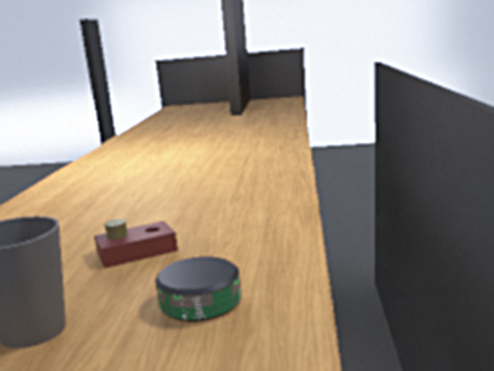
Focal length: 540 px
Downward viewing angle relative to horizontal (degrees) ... 16
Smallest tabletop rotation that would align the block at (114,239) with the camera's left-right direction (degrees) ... 25
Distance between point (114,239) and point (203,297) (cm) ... 21
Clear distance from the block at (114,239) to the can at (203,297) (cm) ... 11
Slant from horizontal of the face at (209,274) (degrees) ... 0
